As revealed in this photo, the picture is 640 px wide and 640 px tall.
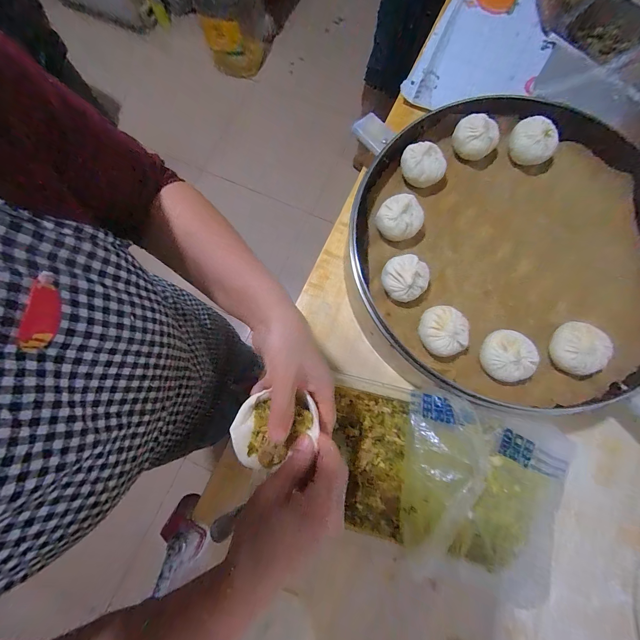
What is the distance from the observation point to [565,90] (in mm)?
485

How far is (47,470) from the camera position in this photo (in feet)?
0.557

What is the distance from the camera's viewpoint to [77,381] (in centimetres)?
19.6

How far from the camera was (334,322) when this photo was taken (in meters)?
0.472

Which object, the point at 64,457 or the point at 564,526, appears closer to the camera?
the point at 64,457

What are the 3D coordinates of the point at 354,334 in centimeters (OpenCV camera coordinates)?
(5.3, 2.2, 45.9)

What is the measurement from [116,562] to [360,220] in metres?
0.831

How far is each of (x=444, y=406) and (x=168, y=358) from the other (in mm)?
290

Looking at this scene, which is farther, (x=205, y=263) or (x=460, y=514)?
(x=460, y=514)

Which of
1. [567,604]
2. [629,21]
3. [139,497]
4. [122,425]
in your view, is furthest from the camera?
[139,497]

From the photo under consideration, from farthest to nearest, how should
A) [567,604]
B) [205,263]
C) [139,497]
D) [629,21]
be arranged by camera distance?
1. [139,497]
2. [629,21]
3. [567,604]
4. [205,263]

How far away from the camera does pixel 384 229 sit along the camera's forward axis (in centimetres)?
40.5

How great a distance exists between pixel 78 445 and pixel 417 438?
29.4cm

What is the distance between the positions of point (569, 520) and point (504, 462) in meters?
0.174

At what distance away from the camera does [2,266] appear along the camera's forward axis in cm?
15.8

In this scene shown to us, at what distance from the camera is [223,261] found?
278 mm

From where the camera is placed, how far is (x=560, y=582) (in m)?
0.373

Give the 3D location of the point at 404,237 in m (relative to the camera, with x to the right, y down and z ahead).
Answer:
(0.116, -0.112, 0.404)

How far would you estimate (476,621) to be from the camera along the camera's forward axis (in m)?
0.368

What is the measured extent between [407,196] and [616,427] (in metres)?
0.444

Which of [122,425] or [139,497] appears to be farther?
[139,497]

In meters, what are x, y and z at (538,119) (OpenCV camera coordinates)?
(0.310, -0.285, 0.421)

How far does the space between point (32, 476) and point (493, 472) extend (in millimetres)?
388
